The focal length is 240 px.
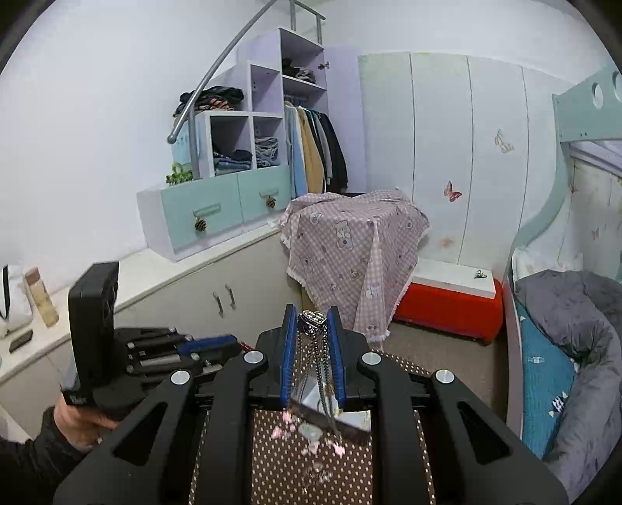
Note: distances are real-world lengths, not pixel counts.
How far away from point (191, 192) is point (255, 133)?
23.29 inches

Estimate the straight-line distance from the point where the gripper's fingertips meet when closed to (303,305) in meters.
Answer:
1.32

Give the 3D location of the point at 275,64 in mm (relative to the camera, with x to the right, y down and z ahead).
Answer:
(-191, -1062, 1032)

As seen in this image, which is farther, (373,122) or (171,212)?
(373,122)

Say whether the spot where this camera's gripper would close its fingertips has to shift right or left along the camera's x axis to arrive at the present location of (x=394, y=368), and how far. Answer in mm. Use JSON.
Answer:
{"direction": "right", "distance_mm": 26}

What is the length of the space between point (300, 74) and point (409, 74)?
28.45 inches

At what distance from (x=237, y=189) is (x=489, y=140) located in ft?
4.92

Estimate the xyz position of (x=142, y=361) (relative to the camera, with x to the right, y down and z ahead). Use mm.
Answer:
(-147, 95, 156)

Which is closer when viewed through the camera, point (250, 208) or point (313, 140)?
point (250, 208)

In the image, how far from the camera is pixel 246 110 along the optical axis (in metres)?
0.98

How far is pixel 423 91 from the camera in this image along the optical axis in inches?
45.72

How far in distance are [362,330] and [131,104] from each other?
1578mm

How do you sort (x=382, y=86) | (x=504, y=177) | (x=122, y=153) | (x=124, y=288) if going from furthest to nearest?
(x=382, y=86) → (x=504, y=177) → (x=122, y=153) → (x=124, y=288)

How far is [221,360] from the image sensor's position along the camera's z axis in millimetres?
194

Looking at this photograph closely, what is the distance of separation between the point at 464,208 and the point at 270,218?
4.024 ft

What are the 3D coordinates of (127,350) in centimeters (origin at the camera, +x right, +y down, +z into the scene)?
(-16.6, 8.9, 15.8)

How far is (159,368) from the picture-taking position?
0.15 m

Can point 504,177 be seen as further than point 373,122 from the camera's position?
No

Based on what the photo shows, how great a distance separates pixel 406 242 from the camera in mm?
1294

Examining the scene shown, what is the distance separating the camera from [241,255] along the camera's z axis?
1002 millimetres

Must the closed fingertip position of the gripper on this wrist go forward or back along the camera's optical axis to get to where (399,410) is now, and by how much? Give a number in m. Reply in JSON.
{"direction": "back", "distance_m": 0.080}

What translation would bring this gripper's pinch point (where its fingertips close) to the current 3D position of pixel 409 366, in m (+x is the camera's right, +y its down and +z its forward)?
(0.206, 0.197, 0.298)

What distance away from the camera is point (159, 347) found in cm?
18.5

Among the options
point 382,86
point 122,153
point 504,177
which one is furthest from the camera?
point 382,86

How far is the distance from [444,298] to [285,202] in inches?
42.86

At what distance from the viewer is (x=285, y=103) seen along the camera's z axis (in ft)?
4.07

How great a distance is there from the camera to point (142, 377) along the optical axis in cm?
13.3
